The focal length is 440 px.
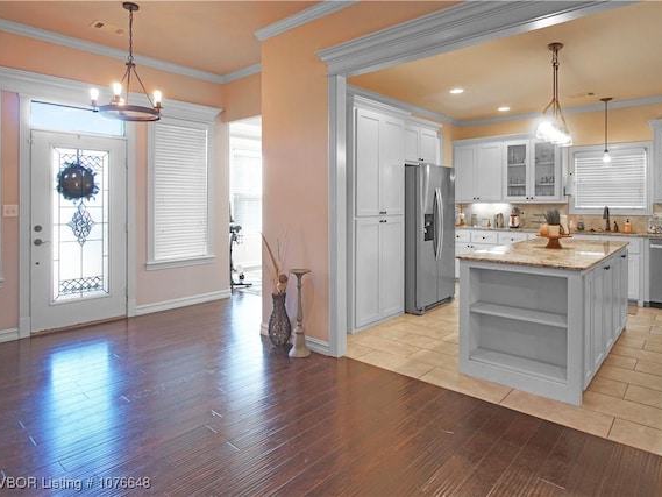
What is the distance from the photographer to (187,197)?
19.6 ft

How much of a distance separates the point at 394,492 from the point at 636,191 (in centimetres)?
608

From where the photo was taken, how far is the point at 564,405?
9.74 ft

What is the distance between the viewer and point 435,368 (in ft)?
12.0

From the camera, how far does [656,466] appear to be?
2.27 metres

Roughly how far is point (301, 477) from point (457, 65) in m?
4.33

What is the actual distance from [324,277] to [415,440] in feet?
5.75

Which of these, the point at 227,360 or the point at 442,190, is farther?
the point at 442,190

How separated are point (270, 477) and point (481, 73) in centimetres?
473

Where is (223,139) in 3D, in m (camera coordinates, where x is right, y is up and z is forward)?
(-1.51, 1.55, 6.30)

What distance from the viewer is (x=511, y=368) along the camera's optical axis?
329 cm

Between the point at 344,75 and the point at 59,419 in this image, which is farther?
the point at 344,75

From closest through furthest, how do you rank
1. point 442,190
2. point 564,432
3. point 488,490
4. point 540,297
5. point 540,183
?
point 488,490 < point 564,432 < point 540,297 < point 442,190 < point 540,183

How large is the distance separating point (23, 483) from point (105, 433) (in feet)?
1.63

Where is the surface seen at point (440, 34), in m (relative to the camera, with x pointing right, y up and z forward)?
(0.77, 1.50, 3.08)

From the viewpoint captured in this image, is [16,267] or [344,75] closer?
[344,75]

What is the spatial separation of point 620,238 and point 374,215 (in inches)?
144

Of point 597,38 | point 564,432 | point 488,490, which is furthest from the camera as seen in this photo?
point 597,38

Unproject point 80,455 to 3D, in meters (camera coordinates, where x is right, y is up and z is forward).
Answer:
(-1.35, -1.12, 2.42)

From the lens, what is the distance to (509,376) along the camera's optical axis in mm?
3278

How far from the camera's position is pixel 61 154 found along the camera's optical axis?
4.83 m

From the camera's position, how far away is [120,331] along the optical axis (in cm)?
484

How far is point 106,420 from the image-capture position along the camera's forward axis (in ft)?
9.22
